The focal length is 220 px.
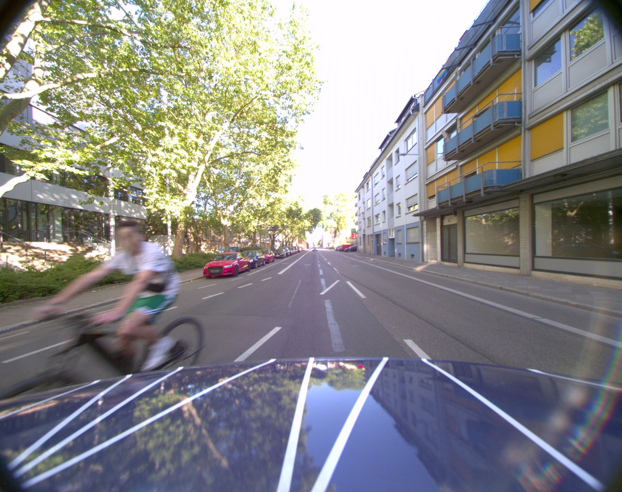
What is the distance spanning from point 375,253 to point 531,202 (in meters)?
23.5

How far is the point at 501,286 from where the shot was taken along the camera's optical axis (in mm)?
8051

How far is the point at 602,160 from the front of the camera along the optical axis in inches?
232

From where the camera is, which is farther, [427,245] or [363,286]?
[427,245]

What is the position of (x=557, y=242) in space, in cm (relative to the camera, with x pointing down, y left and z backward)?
(-36, -1426, -1270)

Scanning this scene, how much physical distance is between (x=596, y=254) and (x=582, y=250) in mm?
854

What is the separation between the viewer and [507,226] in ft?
41.8

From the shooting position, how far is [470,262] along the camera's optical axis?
1241 centimetres

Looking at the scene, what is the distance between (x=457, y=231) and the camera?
44.1ft

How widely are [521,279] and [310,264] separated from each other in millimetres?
14044

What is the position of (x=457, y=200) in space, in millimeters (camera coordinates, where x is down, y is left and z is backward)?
(-2467, -7448, -11205)

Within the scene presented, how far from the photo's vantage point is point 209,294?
853cm

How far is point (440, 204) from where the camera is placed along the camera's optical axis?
12621 mm

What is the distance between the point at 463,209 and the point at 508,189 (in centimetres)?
400

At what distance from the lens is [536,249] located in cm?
872

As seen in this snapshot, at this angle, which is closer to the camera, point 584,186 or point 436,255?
point 584,186

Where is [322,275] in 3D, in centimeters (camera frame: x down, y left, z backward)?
(154, -58, -1250)

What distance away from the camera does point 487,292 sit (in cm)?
779

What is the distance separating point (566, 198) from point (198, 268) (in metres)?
19.8

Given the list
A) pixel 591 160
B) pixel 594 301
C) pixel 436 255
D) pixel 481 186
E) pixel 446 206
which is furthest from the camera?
pixel 436 255

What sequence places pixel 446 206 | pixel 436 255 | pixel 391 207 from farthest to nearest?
pixel 391 207 → pixel 436 255 → pixel 446 206

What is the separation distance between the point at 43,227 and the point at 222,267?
1919 cm

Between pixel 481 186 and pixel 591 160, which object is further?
pixel 481 186
